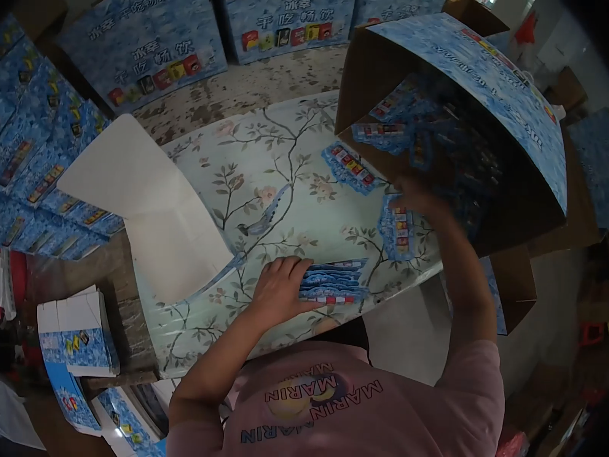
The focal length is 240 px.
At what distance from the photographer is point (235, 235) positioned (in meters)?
0.483

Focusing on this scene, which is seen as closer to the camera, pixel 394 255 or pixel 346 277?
pixel 346 277

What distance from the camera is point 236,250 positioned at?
474mm

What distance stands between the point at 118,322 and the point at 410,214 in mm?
739

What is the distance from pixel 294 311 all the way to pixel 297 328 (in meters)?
0.081

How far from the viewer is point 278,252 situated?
47.9cm

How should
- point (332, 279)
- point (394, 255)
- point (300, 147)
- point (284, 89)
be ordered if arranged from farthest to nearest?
point (284, 89), point (300, 147), point (394, 255), point (332, 279)

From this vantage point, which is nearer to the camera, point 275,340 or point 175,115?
point 275,340

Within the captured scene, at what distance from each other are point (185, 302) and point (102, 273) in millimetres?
269

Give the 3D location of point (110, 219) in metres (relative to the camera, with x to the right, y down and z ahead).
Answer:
(-0.441, -0.025, 0.400)

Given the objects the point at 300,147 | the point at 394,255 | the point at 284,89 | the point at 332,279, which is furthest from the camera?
the point at 284,89

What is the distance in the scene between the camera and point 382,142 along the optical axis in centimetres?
53.1

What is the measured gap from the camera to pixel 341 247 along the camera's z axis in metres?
0.484

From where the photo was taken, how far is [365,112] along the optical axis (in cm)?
56.2

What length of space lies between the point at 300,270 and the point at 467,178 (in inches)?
19.91

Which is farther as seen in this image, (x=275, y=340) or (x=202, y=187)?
(x=202, y=187)

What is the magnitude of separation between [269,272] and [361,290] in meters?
0.168

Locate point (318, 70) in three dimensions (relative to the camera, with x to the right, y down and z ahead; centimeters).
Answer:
(5.4, -51.4, 63.5)

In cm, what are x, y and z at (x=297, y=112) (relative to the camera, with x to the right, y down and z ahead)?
(-1.5, -31.3, 57.9)

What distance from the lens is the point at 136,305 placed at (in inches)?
16.80

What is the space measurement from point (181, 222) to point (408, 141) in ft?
1.895

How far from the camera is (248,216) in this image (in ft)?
1.629

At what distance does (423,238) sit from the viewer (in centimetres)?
49.7
